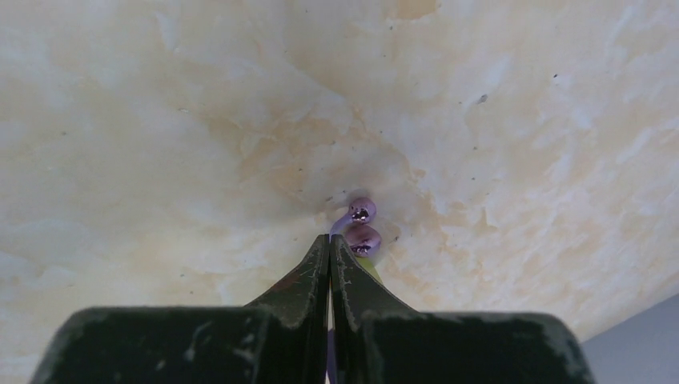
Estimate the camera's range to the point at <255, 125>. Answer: 5.1 inches.
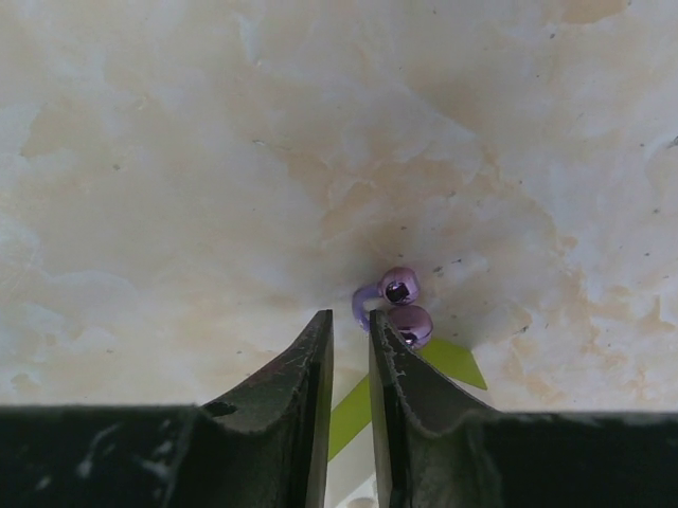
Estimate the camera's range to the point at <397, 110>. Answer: 4.7 inches.
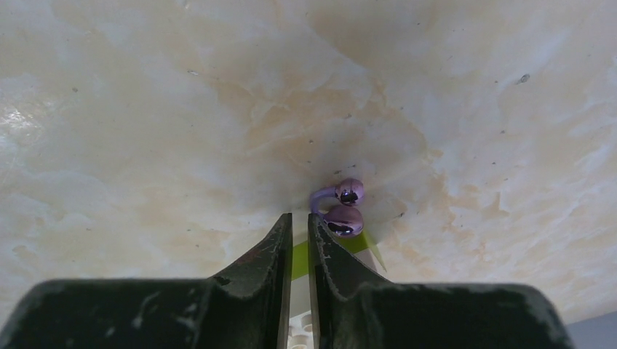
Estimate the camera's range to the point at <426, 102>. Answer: 4.9 inches.
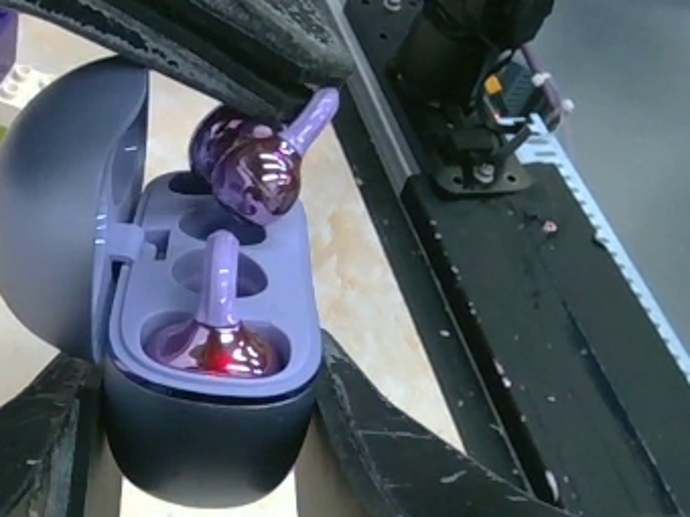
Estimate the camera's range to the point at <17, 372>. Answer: 15.7 inches.
